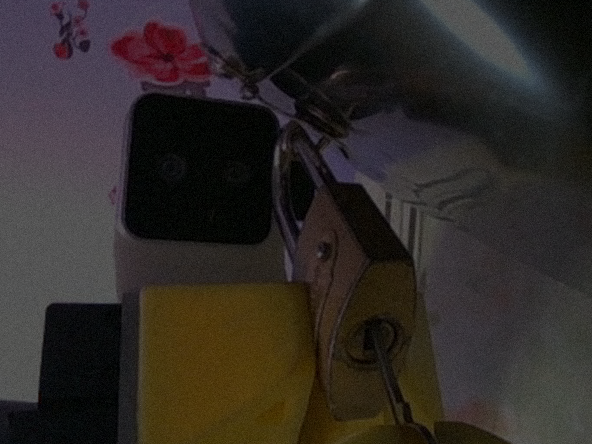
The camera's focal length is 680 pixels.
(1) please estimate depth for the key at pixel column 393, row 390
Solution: about 103 mm
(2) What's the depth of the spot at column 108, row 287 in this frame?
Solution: about 797 mm
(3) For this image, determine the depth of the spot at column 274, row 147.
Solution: about 200 mm
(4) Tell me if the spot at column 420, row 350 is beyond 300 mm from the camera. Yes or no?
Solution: no
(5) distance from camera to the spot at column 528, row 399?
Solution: about 292 mm
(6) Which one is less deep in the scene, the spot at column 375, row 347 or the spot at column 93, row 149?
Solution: the spot at column 375, row 347
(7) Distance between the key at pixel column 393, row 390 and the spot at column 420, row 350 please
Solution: about 25 mm
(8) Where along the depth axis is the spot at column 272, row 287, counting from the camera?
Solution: about 114 mm
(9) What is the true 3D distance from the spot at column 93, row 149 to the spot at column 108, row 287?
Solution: about 153 mm
